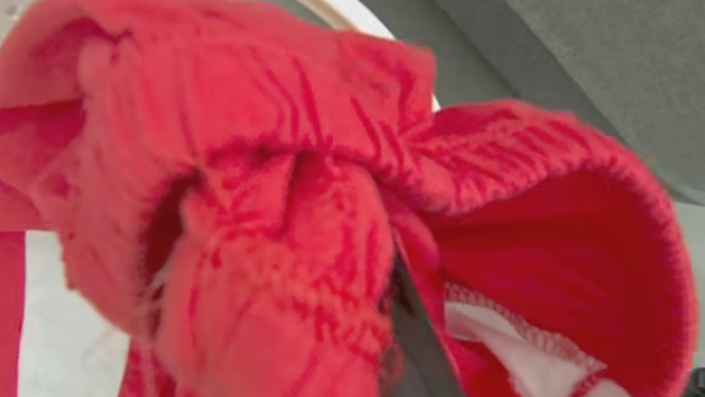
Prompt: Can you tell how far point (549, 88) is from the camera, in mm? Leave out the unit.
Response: 298

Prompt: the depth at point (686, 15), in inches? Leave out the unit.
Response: 9

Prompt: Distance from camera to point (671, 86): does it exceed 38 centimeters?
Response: No

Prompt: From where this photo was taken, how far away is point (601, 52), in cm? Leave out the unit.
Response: 26

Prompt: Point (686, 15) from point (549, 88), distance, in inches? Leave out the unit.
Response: 3

